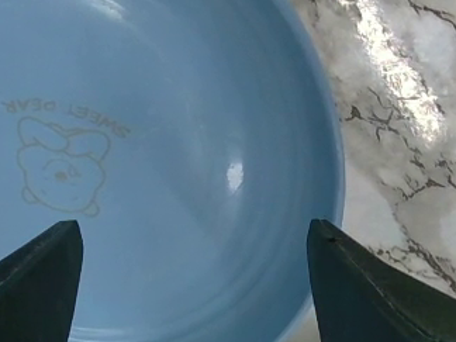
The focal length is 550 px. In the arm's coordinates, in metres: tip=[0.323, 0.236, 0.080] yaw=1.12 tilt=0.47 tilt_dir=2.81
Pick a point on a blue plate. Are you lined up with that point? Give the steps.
Blue plate: pixel (16, 38)
Going straight down, the gripper lands at: (205, 163)
Error right in the image: about -0.063 m
Error up in the image: about 0.042 m
Image right, in the arm's axes = (cos(yaw), sin(yaw)) = (cos(1.12), sin(1.12)) = (0.436, 0.900)
Image up, in the arm's axes = (-sin(yaw), cos(yaw)) = (-0.900, 0.436)
Move = error right * image right + error up * image up = -0.063 * (0.436, 0.900) + 0.042 * (-0.900, 0.436) = (-0.065, -0.038) m
New position = tip + move = (0.323, 0.236) + (-0.065, -0.038) = (0.258, 0.198) m
Length of the move = sqrt((-0.065)^2 + (-0.038)^2) = 0.075 m
Lined up (within 0.02 m)? 0.075 >= 0.02, so no
